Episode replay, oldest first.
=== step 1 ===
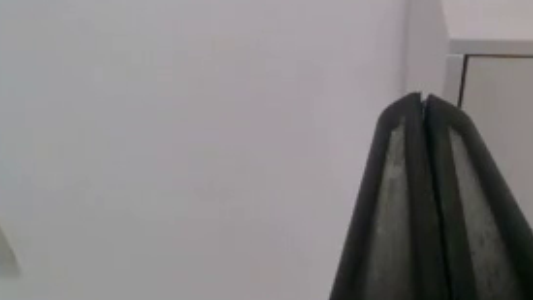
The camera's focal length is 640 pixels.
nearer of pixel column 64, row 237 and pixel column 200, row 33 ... pixel column 200, row 33
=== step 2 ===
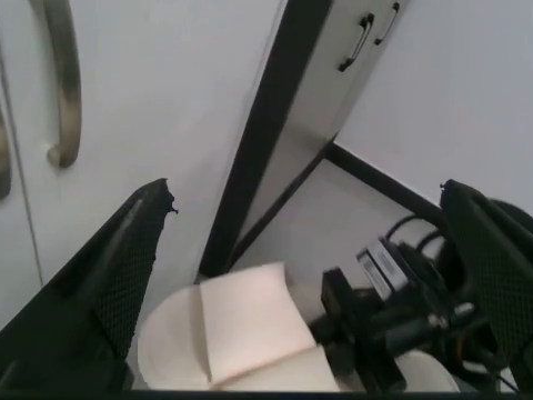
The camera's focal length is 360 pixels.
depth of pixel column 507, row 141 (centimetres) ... 99.0
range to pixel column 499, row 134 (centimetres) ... 98.9
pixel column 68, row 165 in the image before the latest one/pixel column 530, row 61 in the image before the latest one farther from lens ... pixel column 68, row 165 in the image before the latest one
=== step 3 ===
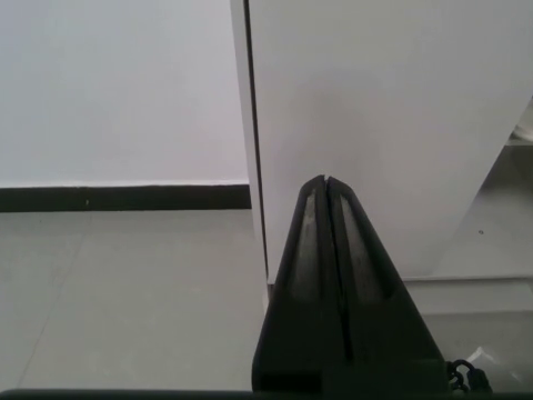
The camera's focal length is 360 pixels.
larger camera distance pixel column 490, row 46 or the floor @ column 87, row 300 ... floor @ column 87, row 300
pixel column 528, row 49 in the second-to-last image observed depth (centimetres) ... 86.7
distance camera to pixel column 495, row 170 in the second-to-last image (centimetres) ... 104.7
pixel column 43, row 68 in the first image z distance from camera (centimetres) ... 62.6
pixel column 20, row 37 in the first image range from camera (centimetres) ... 60.7
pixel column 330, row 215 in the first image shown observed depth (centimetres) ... 70.8
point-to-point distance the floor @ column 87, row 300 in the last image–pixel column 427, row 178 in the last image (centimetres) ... 53.8
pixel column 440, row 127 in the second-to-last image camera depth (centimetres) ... 103.4
